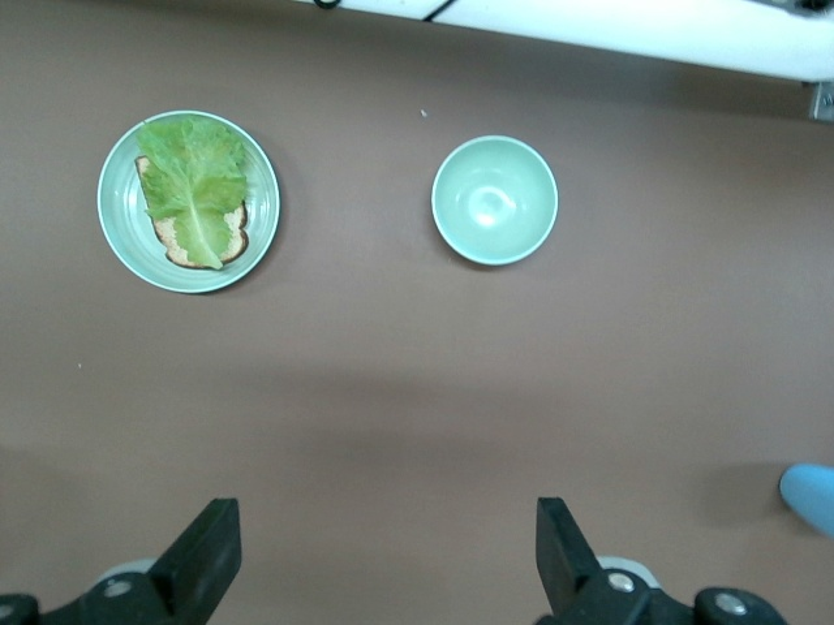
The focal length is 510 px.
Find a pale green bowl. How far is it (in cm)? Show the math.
Pixel: (493, 194)
Edges: (494, 136), (494, 264)
Size in pixels = 264 − 136 = 128 px
Physical size ≈ 13.7 cm
Depth = focal length × physical size ÷ size in pixels = 510 × 13.7 ÷ 128 = 54.6 cm
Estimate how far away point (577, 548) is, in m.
0.118
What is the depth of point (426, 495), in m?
0.607
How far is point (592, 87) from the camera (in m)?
0.582
